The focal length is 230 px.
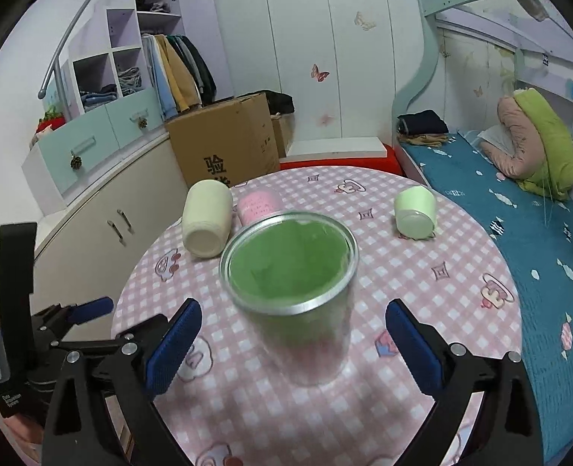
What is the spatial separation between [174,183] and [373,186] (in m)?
1.02

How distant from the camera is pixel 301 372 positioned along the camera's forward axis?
0.14m

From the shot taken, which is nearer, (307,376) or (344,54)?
(307,376)

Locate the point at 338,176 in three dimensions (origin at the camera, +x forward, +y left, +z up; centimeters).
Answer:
(44.5, -10.3, 11.3)

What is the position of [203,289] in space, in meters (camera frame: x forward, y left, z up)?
(0.279, 0.107, -0.072)

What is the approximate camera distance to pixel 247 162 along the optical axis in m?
1.04

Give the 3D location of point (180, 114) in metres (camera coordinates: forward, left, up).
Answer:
(1.081, 0.593, 0.659)

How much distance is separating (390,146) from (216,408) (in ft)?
5.76

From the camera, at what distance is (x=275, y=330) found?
10.1 centimetres

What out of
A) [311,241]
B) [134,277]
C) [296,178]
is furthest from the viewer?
[296,178]

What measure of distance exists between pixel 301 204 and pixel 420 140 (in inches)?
48.67

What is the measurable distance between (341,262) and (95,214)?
89.4 centimetres

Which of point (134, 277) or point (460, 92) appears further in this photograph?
point (460, 92)

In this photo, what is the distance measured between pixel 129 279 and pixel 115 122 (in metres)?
0.89

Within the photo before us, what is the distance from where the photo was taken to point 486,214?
2.182ft

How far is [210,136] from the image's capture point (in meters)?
0.96

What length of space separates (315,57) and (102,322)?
1814 millimetres

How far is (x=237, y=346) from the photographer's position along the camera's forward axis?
212mm

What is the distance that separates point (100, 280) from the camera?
63.8 centimetres

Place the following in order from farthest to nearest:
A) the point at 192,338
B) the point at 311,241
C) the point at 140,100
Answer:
1. the point at 140,100
2. the point at 311,241
3. the point at 192,338

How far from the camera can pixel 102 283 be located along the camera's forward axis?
2.117 feet

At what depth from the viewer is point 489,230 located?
0.60 m

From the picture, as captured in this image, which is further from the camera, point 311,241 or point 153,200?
point 153,200
